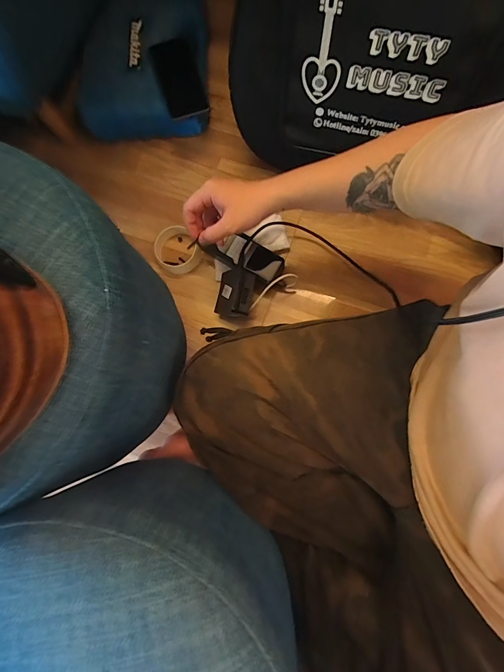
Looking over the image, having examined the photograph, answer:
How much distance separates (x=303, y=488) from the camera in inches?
15.93

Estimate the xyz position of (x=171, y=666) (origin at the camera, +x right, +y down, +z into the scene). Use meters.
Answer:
(-0.051, 0.209, 0.215)

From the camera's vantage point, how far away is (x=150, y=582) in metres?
0.231

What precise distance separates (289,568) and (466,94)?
0.656 m

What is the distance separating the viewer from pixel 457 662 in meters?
0.344

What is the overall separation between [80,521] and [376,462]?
30.2 centimetres

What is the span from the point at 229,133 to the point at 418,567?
0.762 m

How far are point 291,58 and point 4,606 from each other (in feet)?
2.093

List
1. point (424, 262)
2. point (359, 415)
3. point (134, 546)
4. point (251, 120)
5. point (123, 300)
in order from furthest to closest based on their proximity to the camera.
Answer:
point (424, 262)
point (251, 120)
point (359, 415)
point (123, 300)
point (134, 546)

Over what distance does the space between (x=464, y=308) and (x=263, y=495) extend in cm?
30.1

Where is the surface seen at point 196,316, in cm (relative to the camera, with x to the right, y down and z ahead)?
(-10.4, -3.6, 64.1)

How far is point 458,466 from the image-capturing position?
0.307 metres

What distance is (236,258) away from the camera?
1.954ft

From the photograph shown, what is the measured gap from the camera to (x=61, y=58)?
60.3 cm

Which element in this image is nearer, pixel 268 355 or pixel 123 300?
pixel 123 300

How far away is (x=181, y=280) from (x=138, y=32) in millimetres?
456

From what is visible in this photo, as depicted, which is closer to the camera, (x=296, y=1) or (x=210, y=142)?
(x=296, y=1)

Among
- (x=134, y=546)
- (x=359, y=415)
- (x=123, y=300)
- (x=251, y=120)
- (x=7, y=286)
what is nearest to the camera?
(x=7, y=286)

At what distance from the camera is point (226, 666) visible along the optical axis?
21.9 cm

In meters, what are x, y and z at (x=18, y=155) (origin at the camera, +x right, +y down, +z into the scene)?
(-0.202, -0.156, 0.294)

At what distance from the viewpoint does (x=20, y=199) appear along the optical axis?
274mm

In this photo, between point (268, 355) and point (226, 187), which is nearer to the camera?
point (268, 355)

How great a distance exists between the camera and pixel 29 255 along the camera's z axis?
26.5 centimetres
